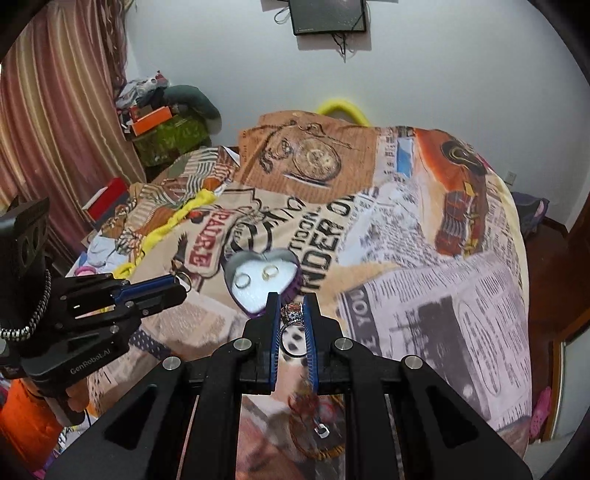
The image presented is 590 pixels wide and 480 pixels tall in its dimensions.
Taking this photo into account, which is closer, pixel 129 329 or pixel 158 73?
pixel 129 329

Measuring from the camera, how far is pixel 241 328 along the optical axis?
0.27 m

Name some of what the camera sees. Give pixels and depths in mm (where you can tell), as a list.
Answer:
- curtain [55, 111]
- gold ring [270, 271]
- heart-shaped tin [231, 268]: 308 mm

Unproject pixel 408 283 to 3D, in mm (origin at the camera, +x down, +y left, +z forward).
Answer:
(47, -142, 240)

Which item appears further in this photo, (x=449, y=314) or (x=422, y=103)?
(x=422, y=103)

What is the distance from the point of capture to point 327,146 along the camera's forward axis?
23.02 inches

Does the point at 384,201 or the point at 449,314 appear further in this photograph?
the point at 384,201

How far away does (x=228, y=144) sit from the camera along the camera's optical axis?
1686mm

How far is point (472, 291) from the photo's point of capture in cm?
22.2

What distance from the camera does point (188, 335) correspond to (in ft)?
0.86

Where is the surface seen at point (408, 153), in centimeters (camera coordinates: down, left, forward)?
(-26.7, -35.5, 56.3)

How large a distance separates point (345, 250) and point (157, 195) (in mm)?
878

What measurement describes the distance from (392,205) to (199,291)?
354 millimetres

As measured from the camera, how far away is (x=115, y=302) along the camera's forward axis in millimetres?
136

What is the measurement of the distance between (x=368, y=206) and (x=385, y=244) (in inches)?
4.45

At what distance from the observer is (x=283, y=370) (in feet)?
0.63

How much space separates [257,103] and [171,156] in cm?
67.6

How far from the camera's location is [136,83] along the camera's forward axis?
1.21 metres
